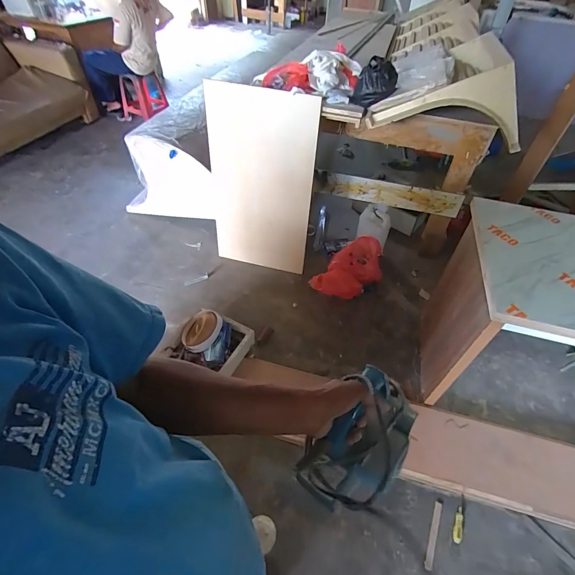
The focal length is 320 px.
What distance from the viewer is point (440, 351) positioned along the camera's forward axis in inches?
55.23

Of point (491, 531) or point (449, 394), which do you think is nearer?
point (491, 531)

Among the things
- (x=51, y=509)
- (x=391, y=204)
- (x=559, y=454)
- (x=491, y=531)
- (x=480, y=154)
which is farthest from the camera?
(x=391, y=204)

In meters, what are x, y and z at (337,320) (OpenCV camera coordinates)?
(0.286, 0.177, 1.785)

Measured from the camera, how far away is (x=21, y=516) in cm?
16.8

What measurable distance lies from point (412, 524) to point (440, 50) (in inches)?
84.42

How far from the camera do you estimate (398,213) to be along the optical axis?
2.158 metres

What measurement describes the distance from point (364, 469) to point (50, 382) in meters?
0.427

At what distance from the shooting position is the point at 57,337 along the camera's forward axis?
0.749 ft

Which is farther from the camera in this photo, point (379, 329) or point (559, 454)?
point (379, 329)

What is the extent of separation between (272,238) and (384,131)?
997 mm

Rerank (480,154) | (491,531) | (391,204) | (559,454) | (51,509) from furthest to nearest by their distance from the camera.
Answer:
(391,204) > (480,154) > (559,454) > (491,531) > (51,509)

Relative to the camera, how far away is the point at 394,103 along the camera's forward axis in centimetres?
135.9

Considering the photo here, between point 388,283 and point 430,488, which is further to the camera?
point 388,283

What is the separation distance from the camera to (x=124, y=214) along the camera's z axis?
248.2 cm

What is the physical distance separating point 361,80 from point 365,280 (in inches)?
39.85

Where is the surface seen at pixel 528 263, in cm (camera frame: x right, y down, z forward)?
(80.4, -8.2, 101.2)

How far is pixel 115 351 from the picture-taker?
0.299 meters

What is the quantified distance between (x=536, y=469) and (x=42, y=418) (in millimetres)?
1663

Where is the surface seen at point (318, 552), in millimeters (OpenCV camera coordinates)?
(109, 890, 1134)

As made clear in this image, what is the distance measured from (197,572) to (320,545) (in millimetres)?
1114

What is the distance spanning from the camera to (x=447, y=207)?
5.946 ft

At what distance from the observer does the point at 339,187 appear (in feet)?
6.446
